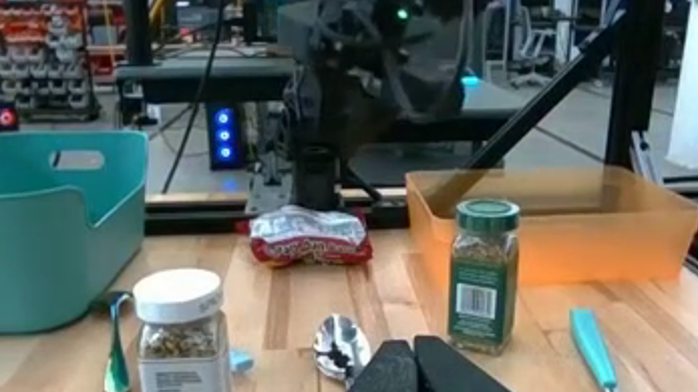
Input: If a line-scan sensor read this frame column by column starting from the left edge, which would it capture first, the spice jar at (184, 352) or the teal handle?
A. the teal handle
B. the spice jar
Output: B
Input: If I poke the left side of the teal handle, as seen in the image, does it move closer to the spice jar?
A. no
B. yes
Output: A
